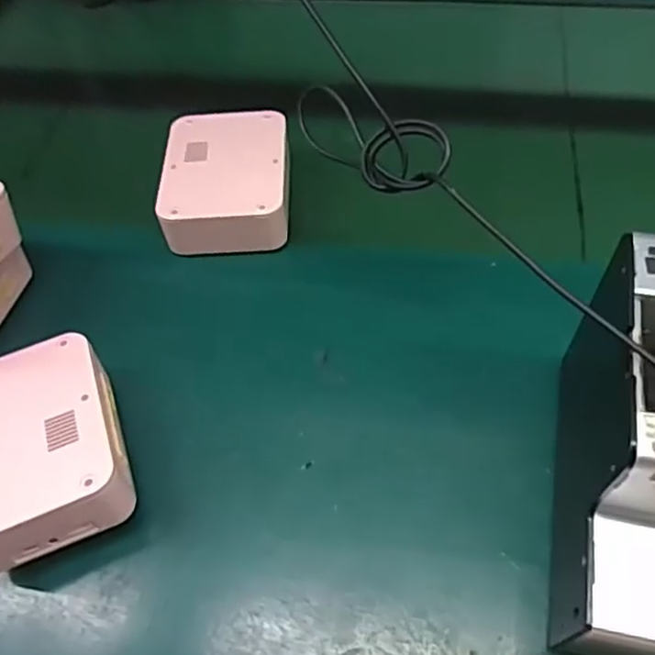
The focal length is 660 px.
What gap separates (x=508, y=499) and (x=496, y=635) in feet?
0.263

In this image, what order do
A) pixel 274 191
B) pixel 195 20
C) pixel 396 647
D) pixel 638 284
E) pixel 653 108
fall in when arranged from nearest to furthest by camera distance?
1. pixel 638 284
2. pixel 396 647
3. pixel 274 191
4. pixel 653 108
5. pixel 195 20

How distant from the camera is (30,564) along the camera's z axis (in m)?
0.396

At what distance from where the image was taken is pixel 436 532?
1.324 ft

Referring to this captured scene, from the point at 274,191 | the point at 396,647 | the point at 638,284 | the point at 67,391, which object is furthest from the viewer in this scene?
the point at 274,191

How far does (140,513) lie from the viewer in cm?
42.0

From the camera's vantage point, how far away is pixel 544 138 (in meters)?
0.605

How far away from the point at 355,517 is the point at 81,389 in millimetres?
188

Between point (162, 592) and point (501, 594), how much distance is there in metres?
0.198

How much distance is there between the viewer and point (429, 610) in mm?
377

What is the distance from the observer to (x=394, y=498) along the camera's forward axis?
1.370ft

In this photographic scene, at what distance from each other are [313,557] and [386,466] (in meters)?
0.074

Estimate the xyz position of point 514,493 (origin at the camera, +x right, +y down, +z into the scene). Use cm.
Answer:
(11.7, 10.4, 41.4)

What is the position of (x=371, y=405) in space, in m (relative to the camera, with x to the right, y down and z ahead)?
(0.030, 0.054, 0.458)

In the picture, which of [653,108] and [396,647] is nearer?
[396,647]

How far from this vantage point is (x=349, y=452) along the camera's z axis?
0.435 metres

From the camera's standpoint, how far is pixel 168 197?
511 millimetres

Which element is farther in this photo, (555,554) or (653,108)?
(653,108)

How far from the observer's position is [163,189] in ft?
1.690

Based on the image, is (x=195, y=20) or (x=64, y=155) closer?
(x=64, y=155)

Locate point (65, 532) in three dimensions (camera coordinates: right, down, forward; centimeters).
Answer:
(-15.2, 11.9, 38.3)

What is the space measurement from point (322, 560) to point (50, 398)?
19.3 cm

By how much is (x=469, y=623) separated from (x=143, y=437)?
0.235 metres
